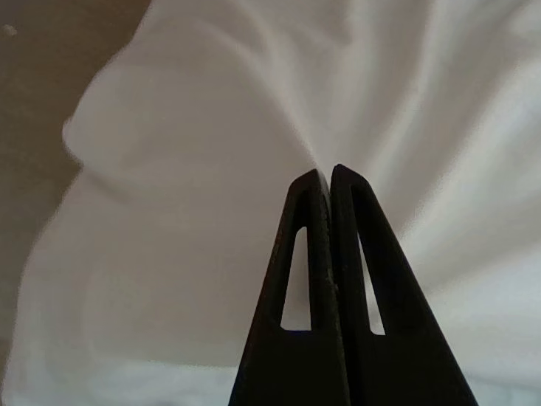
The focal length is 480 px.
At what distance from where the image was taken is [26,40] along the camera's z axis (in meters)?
1.01

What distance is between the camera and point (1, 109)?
0.95 m

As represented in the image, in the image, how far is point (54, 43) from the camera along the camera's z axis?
40.34 inches

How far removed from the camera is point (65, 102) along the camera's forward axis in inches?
38.93

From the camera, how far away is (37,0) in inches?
41.28

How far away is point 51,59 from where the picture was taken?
1.01 metres

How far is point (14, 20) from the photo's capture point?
1020mm

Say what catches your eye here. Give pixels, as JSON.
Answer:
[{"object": "duvet", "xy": [475, 119]}]
